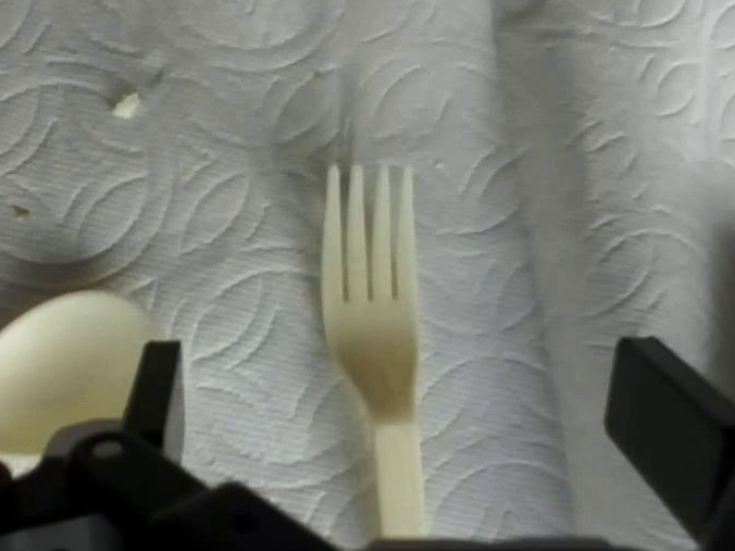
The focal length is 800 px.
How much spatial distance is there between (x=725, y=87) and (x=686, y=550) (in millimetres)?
126

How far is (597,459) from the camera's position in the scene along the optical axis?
0.198m

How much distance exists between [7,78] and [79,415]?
0.086m

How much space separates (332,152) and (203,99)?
0.035 m

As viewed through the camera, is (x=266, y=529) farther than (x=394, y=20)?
No

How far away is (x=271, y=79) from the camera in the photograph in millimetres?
204

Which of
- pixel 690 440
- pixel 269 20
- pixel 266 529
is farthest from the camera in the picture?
pixel 269 20

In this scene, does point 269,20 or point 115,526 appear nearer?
point 115,526

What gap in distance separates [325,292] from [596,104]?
0.274ft

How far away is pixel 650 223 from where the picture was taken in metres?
0.204

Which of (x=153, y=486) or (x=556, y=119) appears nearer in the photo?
(x=153, y=486)

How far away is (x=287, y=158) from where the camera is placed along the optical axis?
201mm

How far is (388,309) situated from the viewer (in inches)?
7.75

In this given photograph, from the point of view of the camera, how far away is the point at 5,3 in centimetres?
19.0

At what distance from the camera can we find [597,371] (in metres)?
0.198

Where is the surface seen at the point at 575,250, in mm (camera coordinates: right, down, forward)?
(50, -6, 205)

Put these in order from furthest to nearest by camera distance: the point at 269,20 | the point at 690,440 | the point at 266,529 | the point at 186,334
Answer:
the point at 269,20
the point at 186,334
the point at 690,440
the point at 266,529

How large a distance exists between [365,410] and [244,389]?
0.029 metres

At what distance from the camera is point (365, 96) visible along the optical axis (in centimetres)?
21.0

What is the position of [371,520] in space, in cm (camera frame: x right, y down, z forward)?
(0.1, 5.7, 18.8)

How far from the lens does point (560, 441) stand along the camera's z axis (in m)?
0.205

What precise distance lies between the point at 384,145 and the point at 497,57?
0.041m

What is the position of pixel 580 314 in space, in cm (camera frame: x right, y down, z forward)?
(5.0, 0.9, 20.2)
